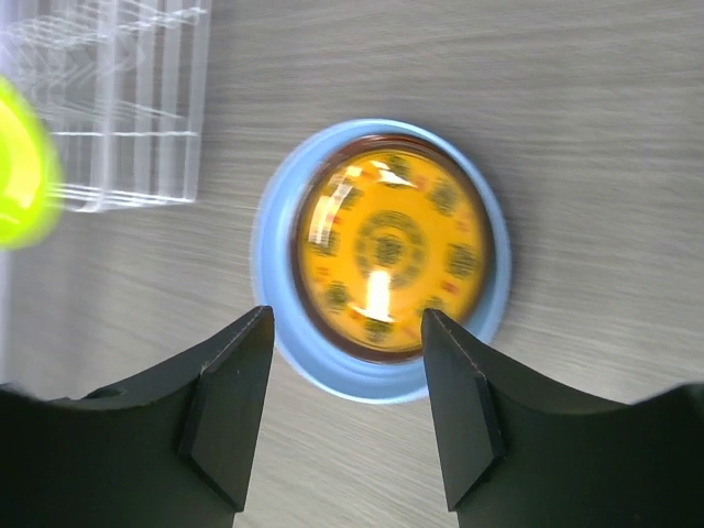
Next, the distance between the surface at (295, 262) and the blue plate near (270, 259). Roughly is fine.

3 centimetres

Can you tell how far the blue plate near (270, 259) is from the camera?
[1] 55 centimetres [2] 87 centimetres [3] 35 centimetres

[3]

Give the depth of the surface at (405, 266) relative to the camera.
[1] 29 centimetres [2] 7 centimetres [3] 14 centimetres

[1]

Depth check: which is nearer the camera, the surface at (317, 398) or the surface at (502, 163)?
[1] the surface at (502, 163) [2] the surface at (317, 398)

[1]

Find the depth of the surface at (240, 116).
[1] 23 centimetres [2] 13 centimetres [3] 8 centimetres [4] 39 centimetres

[4]

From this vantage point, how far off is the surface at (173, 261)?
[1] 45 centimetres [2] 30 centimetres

[1]

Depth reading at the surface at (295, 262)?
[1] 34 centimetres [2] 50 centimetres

[1]

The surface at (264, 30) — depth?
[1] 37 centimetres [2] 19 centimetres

[1]

